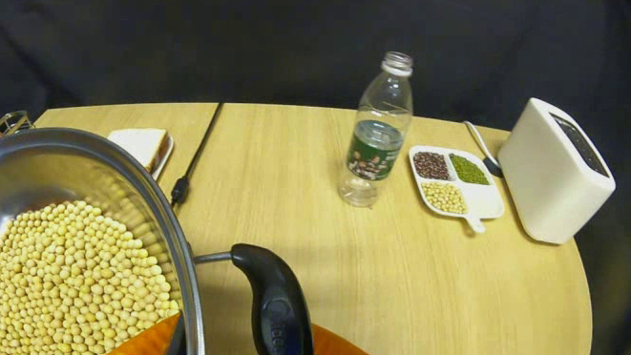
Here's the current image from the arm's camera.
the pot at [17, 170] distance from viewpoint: 139mm
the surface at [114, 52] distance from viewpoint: 398mm
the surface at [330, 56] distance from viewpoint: 457mm
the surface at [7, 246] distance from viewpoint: 137mm
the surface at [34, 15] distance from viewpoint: 283mm
